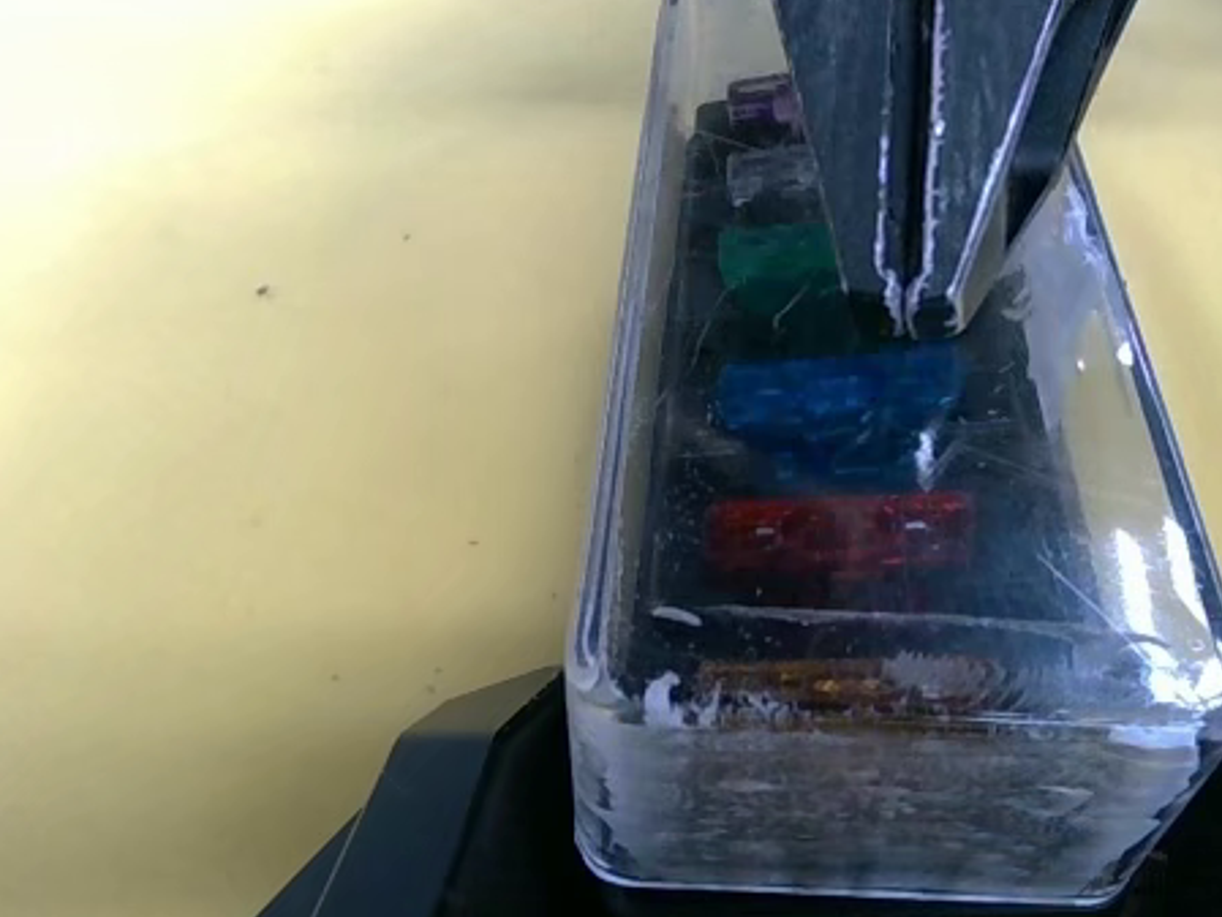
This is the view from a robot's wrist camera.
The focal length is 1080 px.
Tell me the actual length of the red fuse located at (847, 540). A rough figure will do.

17 millimetres

